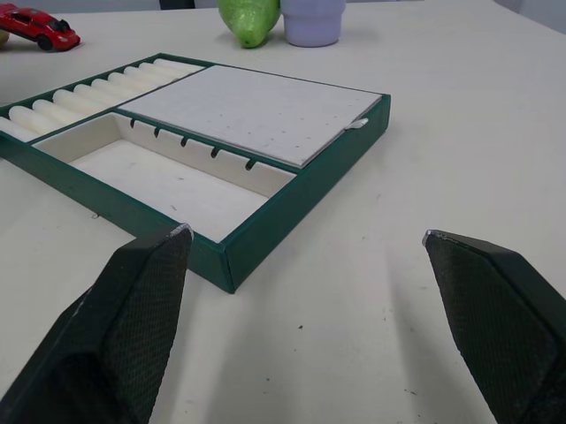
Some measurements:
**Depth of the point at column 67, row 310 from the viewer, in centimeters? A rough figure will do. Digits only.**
6

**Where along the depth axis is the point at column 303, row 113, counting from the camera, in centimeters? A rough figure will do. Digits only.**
21

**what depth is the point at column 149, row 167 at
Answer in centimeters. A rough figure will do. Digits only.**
21

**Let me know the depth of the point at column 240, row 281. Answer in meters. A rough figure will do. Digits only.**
0.14

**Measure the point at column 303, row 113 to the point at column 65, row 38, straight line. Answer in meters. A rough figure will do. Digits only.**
0.38

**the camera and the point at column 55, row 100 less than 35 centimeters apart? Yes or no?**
Yes.

